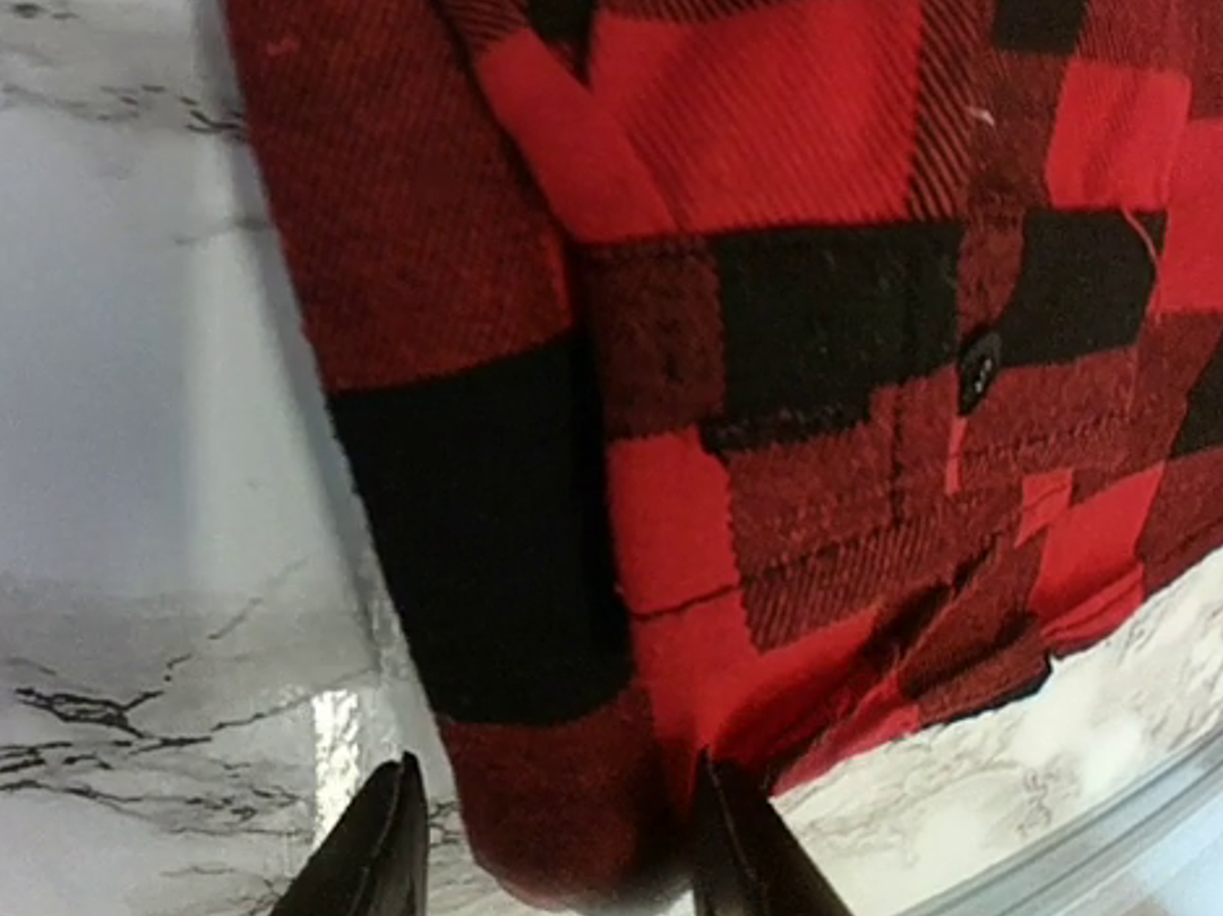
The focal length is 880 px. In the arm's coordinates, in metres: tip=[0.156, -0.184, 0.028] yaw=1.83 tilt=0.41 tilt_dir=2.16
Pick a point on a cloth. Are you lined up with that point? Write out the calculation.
Cloth: pixel (809, 129)
Going straight down, the gripper lands at: (559, 802)
Error right in the picture ≈ 0.024 m
Error up in the picture ≈ 0.074 m
Picture right, in the arm's axes = (cos(yaw), sin(yaw)) = (cos(1.83), sin(1.83)) = (-0.256, 0.967)
Picture up, in the arm's axes = (-sin(yaw), cos(yaw)) = (-0.967, -0.256)
Move = error right × picture right + error up × picture up = 0.024 × (-0.256, 0.967) + 0.074 × (-0.967, -0.256) = (-0.078, 0.004) m
Goal = tip + move = (0.156, -0.184) + (-0.078, 0.004) = (0.078, -0.180) m
Length of the move = √((-0.078)² + 0.004²) = 0.078 m
Lined up (within 0.02 m)? 0.078 ≥ 0.02, so no
